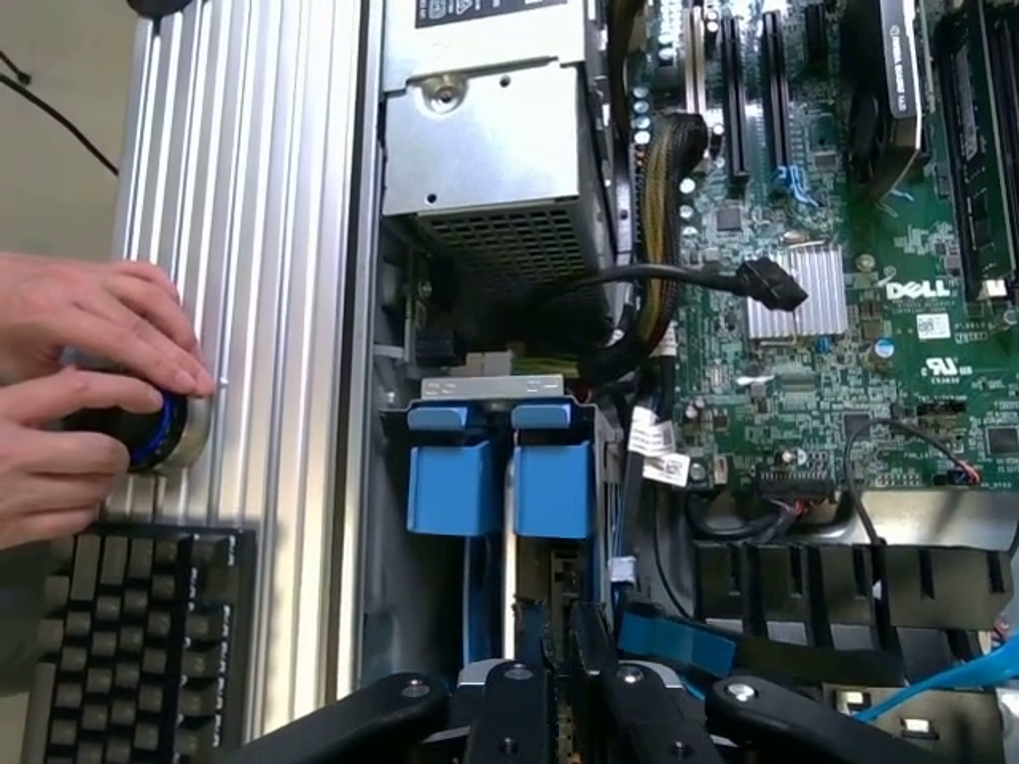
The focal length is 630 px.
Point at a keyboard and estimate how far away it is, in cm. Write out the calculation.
Pixel: (139, 680)
Edge pixels: (38, 640), (246, 655)
Size in pixels = sqrt((246 - 38)**2 + (655 - 640)**2) = 209 px
Real size ~ 12.4 cm
Distance from the camera = focal length * real size / size in pixels = 630 * 12.4 / 209 = 37.4 cm
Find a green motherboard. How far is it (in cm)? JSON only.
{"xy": [773, 393], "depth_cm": 30.1}
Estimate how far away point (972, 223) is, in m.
0.285
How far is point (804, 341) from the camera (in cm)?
30.1
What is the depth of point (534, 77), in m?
0.194
